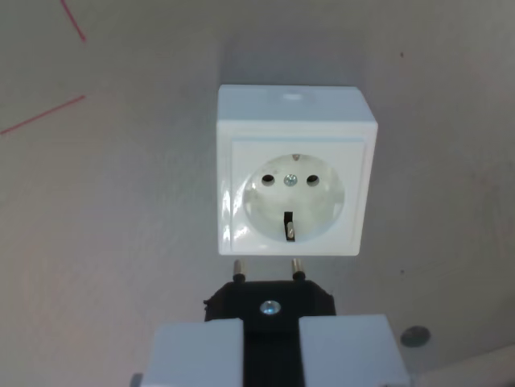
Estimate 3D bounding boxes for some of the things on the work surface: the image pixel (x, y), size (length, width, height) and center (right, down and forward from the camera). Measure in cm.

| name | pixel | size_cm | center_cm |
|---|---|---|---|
| white power socket | [294, 163] | [5.9, 5.9, 5.2] | [1.3, -1.2, 21.3] |

